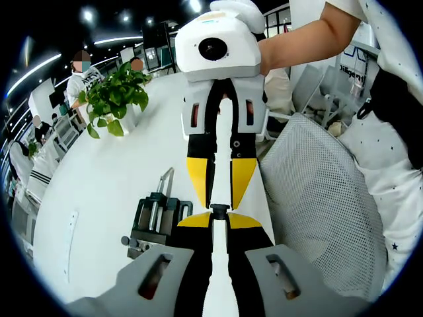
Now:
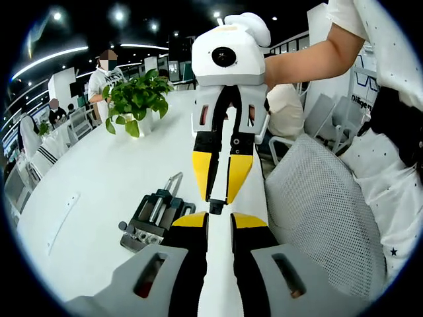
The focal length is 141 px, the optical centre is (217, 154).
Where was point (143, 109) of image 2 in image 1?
[122, 106]
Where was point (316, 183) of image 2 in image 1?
[316, 167]
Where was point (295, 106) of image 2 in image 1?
[281, 78]
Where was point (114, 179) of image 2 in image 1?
[107, 186]
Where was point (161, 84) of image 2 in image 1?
[138, 76]
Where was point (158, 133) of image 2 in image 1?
[142, 126]
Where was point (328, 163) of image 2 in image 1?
[327, 146]
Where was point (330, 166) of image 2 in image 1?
[330, 150]
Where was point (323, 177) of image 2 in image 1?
[323, 161]
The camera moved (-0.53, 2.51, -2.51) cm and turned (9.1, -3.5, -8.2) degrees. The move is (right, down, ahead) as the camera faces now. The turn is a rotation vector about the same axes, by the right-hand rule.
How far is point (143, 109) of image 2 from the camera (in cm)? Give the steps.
Same point in image 1: (122, 106)
Lens distortion: too large to triangulate
Depth ≈ 52.2 cm
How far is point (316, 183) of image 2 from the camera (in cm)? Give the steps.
Same point in image 1: (316, 167)
Lens distortion: too large to triangulate
Depth ≈ 20.8 cm
